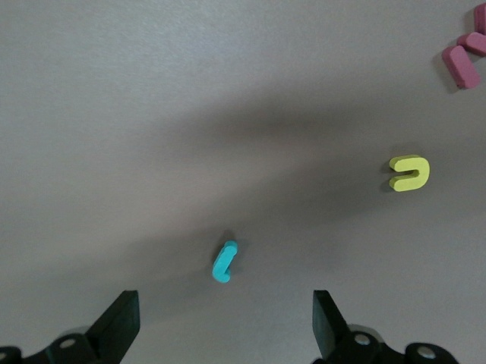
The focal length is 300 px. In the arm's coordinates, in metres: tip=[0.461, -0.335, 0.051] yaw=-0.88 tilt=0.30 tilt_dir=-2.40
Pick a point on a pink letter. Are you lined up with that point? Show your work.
Pink letter: at (465, 59)
Going straight down, the gripper lands at: (229, 241)
Gap right in the image ≈ 0.147 m
Gap up in the image ≈ 0.121 m
Image right, in the arm's axes = (cos(yaw), sin(yaw)) = (cos(-0.88), sin(-0.88)) = (0.637, -0.771)
Image up, in the arm's axes = (-sin(yaw), cos(yaw)) = (0.771, 0.637)
Move = gap right × image right + gap up × image up = 0.147 × (0.637, -0.771) + 0.121 × (0.771, 0.637) = (0.187, -0.036) m
Target = tip + move = (0.461, -0.335) + (0.187, -0.036) = (0.648, -0.371) m
Length of the move = √(0.187² + (-0.036)²) = 0.190 m
Lined up (within 0.02 m)? 0.190 ≥ 0.02, so no
